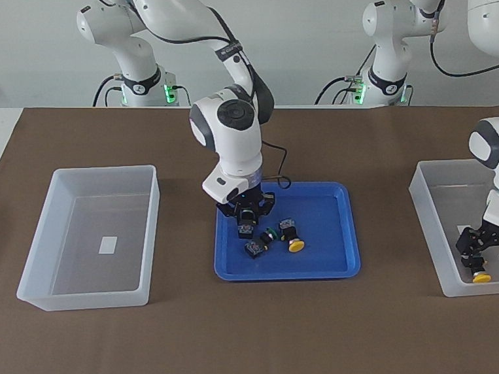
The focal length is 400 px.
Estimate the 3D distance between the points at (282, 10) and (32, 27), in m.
1.043
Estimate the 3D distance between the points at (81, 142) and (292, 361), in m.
0.824
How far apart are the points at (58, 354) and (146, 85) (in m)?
0.806
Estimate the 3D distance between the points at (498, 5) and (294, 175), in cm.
59.0
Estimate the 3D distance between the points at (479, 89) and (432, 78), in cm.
27.0
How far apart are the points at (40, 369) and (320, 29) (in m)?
1.562
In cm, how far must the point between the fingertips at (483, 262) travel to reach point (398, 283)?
19.4
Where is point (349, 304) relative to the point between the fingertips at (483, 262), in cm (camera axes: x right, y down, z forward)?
-30.5, 9.0, -1.6
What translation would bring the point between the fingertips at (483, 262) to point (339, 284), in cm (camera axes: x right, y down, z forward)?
-32.2, 5.3, 1.3
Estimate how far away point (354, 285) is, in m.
0.918
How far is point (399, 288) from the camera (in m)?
0.914
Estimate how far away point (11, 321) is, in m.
0.849
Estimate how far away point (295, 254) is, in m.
0.951
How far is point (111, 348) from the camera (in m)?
0.824
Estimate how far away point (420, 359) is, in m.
0.824
